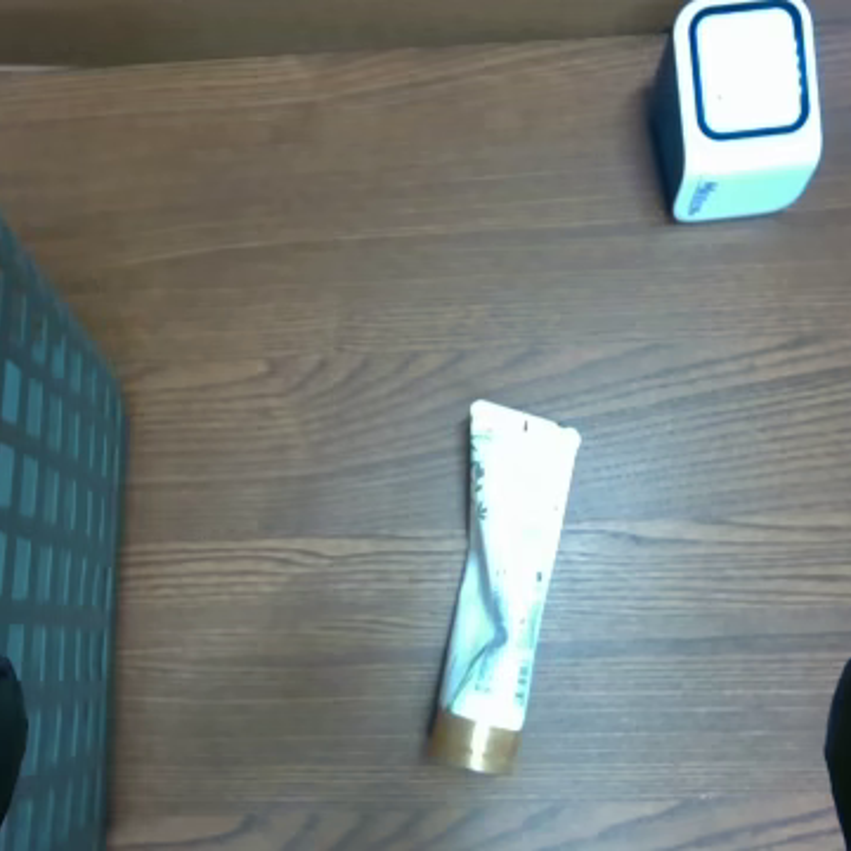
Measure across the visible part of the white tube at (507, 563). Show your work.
Physical span ≈ 20.6 cm
Endpoints: (483, 769), (526, 414)
Span in the image = √((526 - 483)² + (769 - 414)²) = 358 px
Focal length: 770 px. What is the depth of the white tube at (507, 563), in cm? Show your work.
Distance from the camera = focal length × physical span / span in the image = 770 × 20.6 / 358 = 44.3 cm
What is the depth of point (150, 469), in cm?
51.1
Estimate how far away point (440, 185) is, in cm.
55.7
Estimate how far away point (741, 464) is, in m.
0.494
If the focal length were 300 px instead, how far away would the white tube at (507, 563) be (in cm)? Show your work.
Distance from the camera = focal length × physical span / span in the image = 300 × 20.6 / 358 = 17.3 cm
